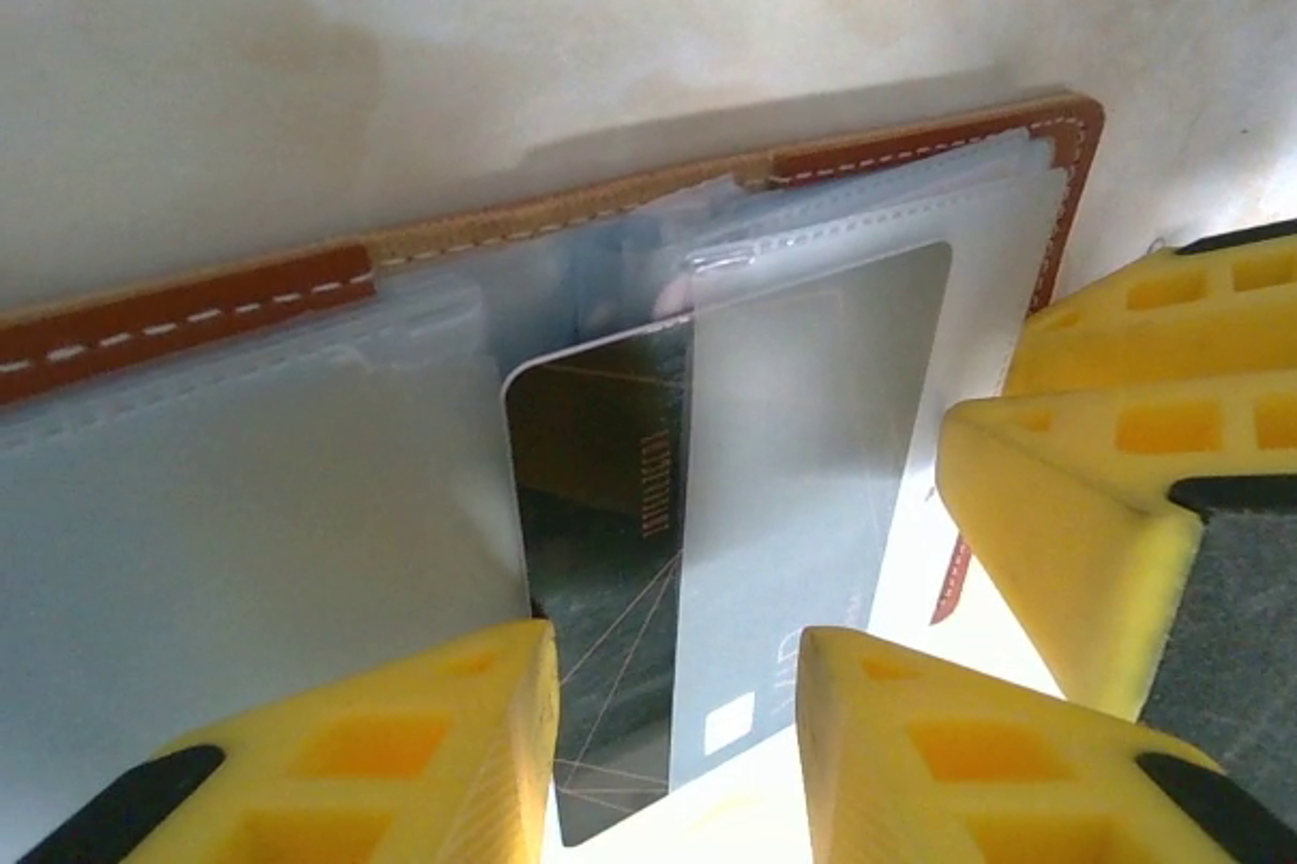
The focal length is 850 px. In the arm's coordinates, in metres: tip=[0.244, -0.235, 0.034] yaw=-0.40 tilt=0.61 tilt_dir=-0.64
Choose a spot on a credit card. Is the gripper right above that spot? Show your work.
Credit card: pixel (708, 481)
Spot straight below the gripper: (627, 598)
Error right in the image: about 0.012 m
Error up in the image: about 0.013 m
Image right, in the arm's axes = (cos(yaw), sin(yaw)) = (cos(-0.40), sin(-0.40)) = (0.921, -0.389)
Image up, in the arm's axes = (-sin(yaw), cos(yaw)) = (0.389, 0.921)
Move = error right * image right + error up * image up = 0.012 * (0.921, -0.389) + 0.013 * (0.389, 0.921) = (0.016, 0.007) m
Goal = tip + move = (0.244, -0.235) + (0.016, 0.007) = (0.260, -0.228) m
Length of the move = sqrt(0.016^2 + 0.007^2) = 0.017 m
Lined up (within 0.02 m)? 0.017 < 0.02, so yes
